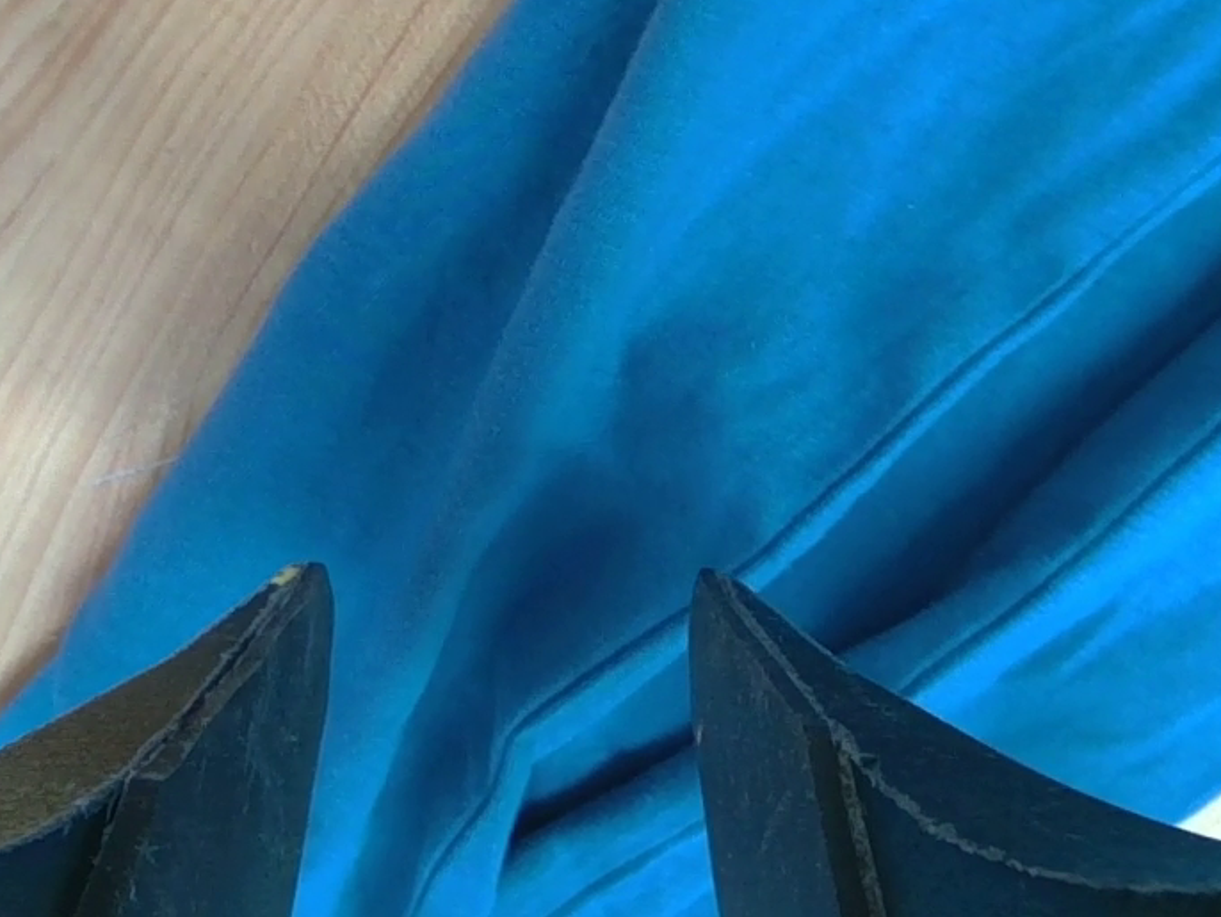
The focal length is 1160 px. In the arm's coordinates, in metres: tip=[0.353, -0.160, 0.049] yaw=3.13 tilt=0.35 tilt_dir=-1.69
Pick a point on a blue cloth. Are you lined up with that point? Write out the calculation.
Blue cloth: pixel (969, 209)
Going straight down, the gripper lands at: (505, 494)
Error right in the image ≈ 0.063 m
Error up in the image ≈ 0.043 m
Image right, in the arm's axes = (cos(yaw), sin(yaw)) = (cos(3.13), sin(3.13)) = (-1.000, 0.012)
Image up, in the arm's axes = (-sin(yaw), cos(yaw)) = (-0.012, -1.000)
Move = error right · image right + error up · image up = 0.063 · (-1.000, 0.012) + 0.043 · (-0.012, -1.000) = (-0.064, -0.042) m
Target = tip + move = (0.353, -0.160) + (-0.064, -0.042) = (0.289, -0.202) m
Distance to move = √((-0.064)² + (-0.042)²) = 0.077 m
Lined up (within 0.02 m)? 0.077 ≥ 0.02, so no
